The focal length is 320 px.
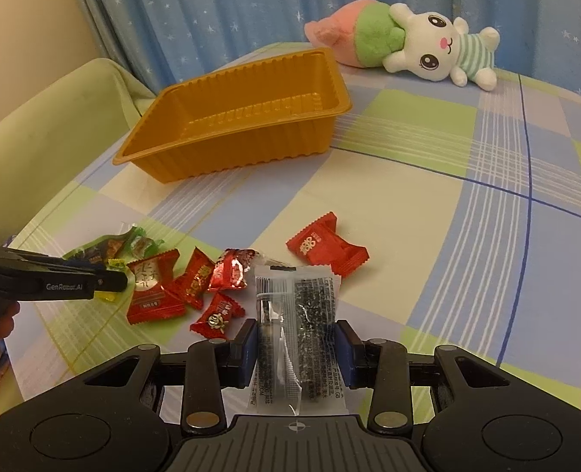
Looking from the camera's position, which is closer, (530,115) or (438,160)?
(438,160)

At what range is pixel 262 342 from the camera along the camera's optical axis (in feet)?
0.427

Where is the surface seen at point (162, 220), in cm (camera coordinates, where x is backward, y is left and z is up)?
(-33.6, 14.0, 1.8)

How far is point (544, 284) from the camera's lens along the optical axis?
7.63 inches

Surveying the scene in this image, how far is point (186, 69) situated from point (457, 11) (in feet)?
3.372

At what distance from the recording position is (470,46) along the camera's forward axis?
15.29 inches

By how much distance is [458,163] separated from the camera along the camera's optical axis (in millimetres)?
305

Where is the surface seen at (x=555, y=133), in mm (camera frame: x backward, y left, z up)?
(-313, -362, 147)

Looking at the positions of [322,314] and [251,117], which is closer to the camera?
[322,314]

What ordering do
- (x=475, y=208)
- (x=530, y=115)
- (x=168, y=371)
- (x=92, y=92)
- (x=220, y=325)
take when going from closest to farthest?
(x=168, y=371), (x=220, y=325), (x=475, y=208), (x=530, y=115), (x=92, y=92)

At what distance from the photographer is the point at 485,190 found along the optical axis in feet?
0.893

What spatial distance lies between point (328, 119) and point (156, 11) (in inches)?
44.60

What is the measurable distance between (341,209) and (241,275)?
4.37 inches

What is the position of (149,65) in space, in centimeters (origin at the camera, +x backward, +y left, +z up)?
(-117.0, 61.8, 75.4)

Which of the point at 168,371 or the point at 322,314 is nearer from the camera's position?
the point at 168,371

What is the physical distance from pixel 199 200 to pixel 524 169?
364 millimetres

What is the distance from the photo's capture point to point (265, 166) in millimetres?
362

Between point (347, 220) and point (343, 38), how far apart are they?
14.06 inches

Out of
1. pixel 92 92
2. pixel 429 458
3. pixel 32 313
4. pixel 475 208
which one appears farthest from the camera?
pixel 92 92

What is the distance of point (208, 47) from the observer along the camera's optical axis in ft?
3.086

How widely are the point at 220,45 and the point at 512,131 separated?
932 mm

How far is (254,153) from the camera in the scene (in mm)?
348

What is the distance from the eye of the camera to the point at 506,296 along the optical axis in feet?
0.653
